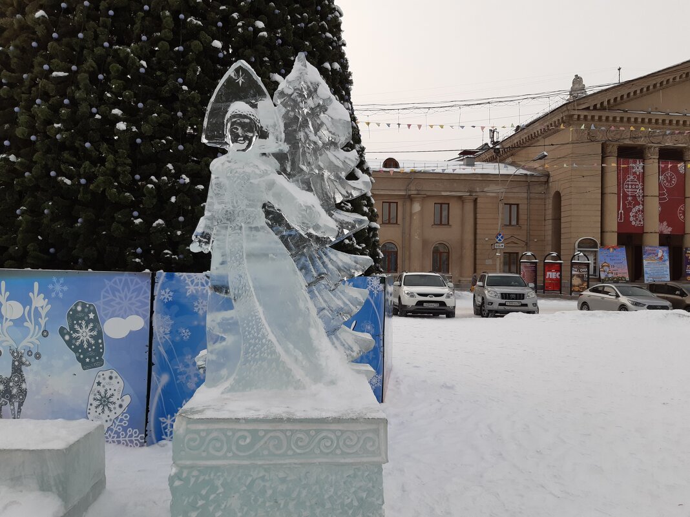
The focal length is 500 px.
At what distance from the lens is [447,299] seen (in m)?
16.2

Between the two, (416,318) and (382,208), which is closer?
(416,318)

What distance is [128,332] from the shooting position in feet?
14.9

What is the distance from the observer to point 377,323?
5719mm

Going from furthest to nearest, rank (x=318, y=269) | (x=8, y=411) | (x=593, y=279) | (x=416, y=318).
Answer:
(x=593, y=279) > (x=416, y=318) > (x=8, y=411) > (x=318, y=269)

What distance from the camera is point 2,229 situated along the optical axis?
4.56m

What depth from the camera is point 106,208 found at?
4.60m

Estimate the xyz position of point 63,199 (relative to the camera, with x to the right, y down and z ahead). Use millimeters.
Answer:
(-2566, -542, 4523)

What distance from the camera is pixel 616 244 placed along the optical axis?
98.1ft

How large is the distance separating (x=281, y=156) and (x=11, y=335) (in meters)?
3.05

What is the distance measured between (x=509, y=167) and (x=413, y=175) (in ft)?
23.3

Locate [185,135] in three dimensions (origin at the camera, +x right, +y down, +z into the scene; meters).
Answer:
(-1.55, -1.20, 4.83)

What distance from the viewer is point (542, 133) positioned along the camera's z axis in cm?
3198

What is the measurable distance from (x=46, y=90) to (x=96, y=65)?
1.63ft

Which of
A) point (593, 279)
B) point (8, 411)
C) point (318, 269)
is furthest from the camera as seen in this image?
point (593, 279)

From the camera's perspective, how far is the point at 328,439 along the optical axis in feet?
8.24

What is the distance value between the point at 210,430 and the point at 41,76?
12.7 feet

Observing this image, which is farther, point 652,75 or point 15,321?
point 652,75

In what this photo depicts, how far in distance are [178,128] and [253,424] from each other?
10.7 ft

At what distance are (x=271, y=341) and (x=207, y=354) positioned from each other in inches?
18.5

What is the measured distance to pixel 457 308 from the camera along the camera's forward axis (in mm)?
21000

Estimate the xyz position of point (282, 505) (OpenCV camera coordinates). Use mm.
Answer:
(-311, 1232, 2471)

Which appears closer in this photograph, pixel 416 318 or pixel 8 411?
pixel 8 411
